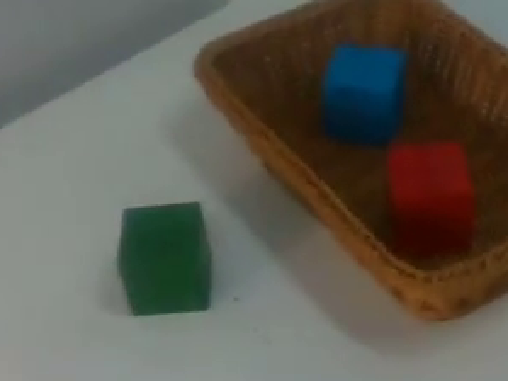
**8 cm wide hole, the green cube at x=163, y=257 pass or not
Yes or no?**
yes

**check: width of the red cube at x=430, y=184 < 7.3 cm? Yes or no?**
yes

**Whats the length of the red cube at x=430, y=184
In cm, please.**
roughly 7.1 cm

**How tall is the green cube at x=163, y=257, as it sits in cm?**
roughly 5.1 cm

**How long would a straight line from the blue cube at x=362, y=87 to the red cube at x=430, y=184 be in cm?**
roughly 10.8 cm

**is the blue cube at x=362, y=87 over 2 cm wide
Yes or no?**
yes

